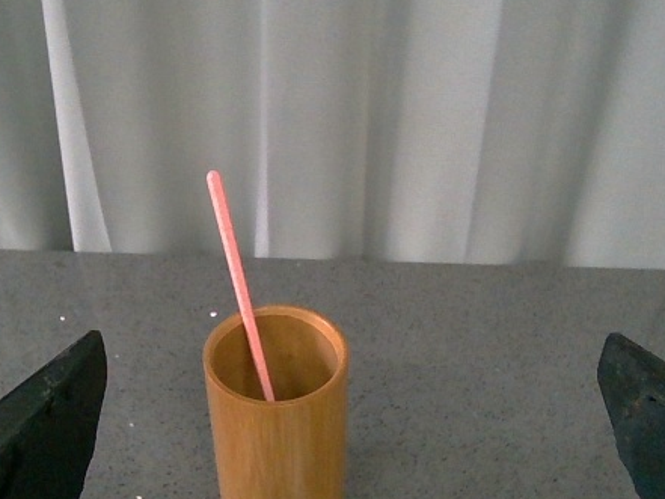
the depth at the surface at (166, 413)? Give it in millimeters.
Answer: 469
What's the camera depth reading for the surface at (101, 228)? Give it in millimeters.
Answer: 633
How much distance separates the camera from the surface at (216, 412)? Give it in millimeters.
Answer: 332
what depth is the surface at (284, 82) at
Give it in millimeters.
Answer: 540
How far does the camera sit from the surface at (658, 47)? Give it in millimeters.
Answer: 536
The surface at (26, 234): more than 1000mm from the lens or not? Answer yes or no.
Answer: No.
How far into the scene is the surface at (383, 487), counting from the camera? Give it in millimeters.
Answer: 423
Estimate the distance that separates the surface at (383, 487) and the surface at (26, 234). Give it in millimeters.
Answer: 474
